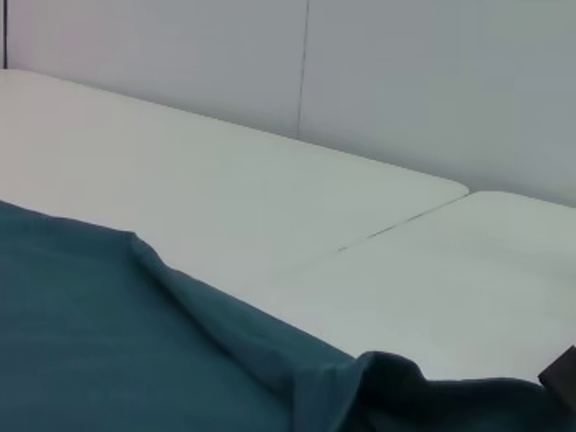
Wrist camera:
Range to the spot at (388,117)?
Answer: 35.9 in
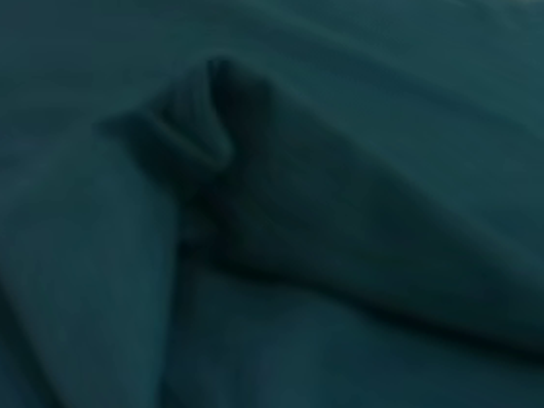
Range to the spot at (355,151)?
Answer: 12.8 in
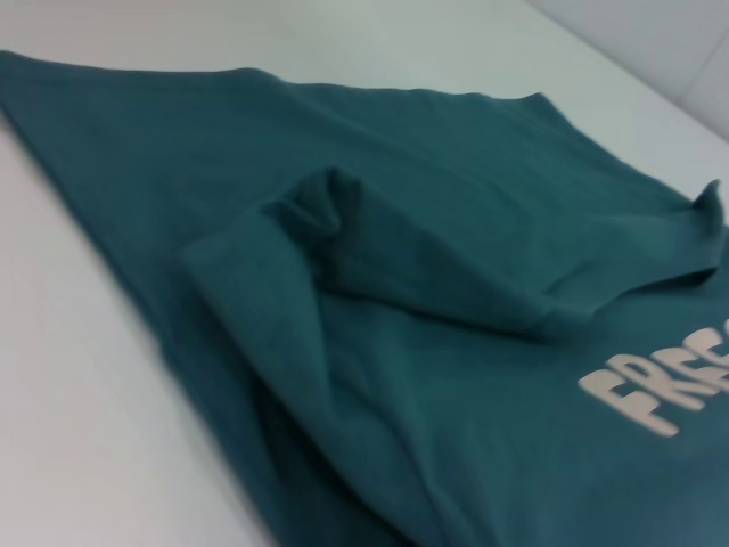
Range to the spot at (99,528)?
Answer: 8.0 in
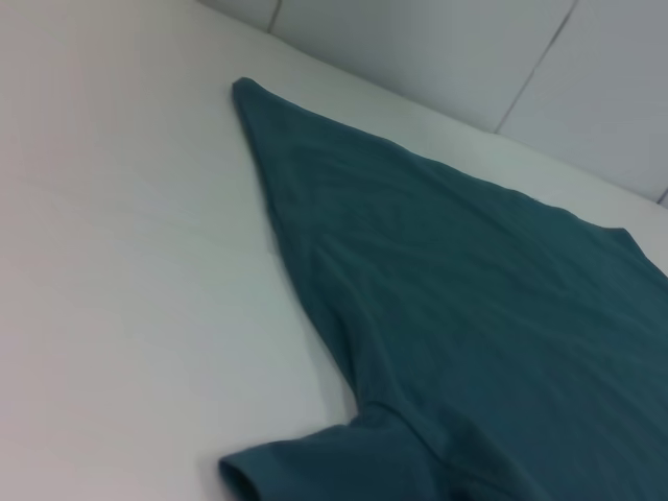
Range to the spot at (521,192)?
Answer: 29.0 in
